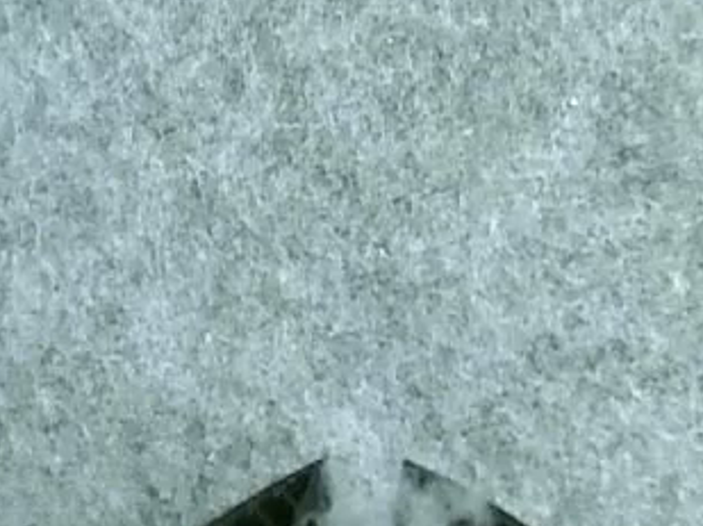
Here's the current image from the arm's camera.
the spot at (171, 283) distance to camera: 137 mm
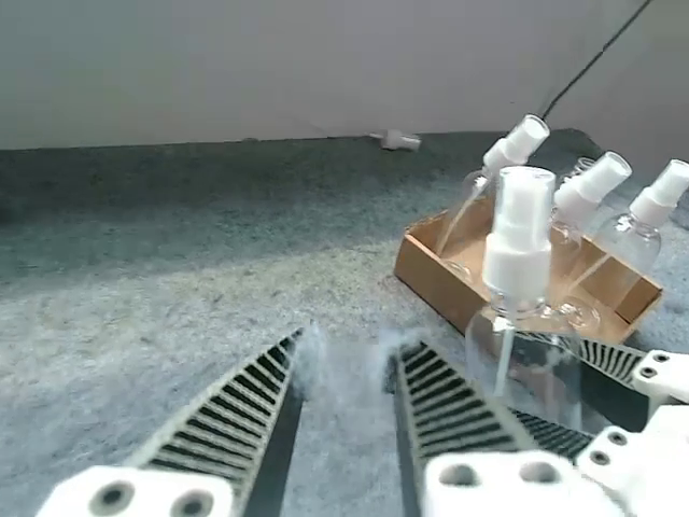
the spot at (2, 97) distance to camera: 377 mm
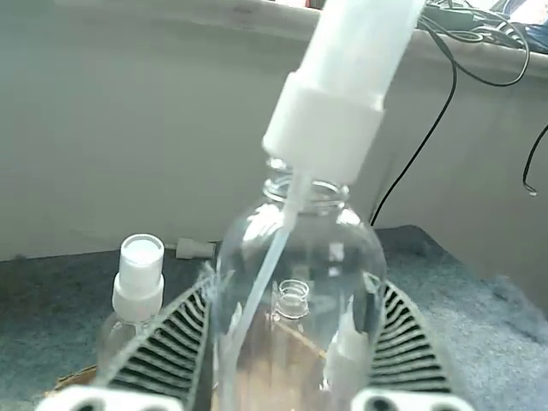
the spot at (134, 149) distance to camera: 379 mm
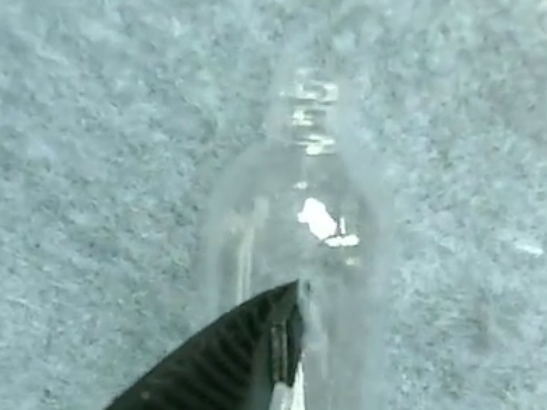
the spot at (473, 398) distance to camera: 173 mm
